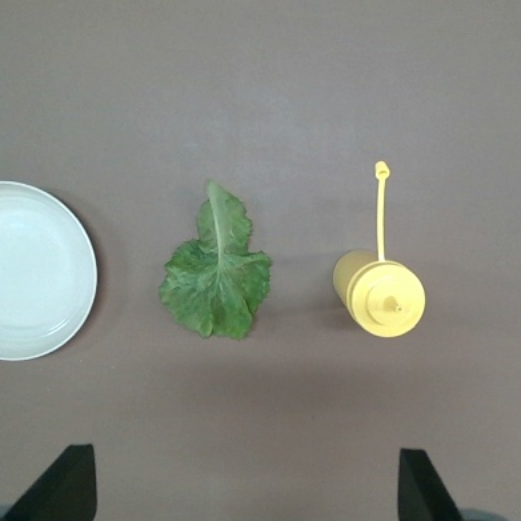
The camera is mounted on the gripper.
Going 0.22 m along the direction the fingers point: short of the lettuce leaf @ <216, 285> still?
Yes

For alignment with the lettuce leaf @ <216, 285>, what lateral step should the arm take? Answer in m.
0.062 m left

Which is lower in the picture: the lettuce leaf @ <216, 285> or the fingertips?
The fingertips

